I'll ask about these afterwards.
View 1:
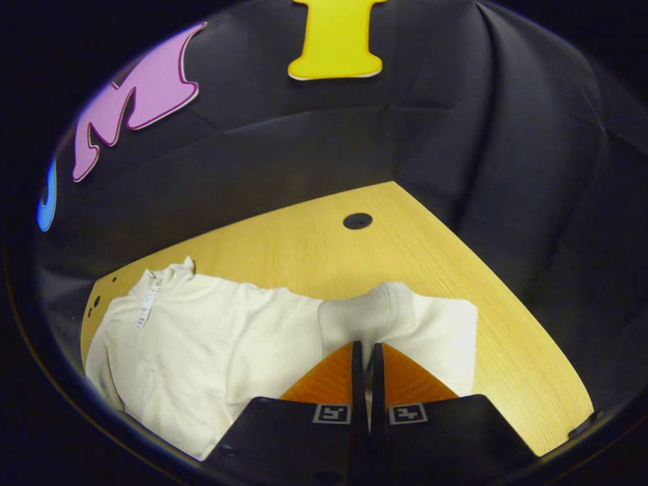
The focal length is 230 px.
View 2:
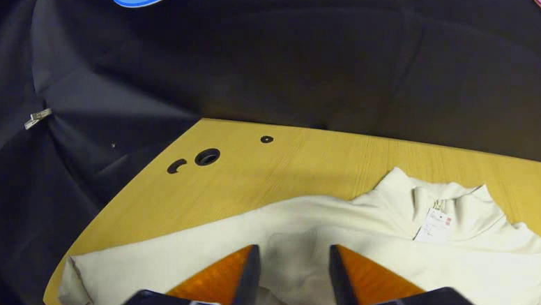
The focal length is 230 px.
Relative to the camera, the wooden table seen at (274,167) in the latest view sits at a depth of 14.1 inches.
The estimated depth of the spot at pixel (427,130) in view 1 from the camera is 15.4 inches.
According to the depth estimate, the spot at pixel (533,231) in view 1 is 12.1 inches from the camera.
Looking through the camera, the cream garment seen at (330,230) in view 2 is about 8.7 inches away.
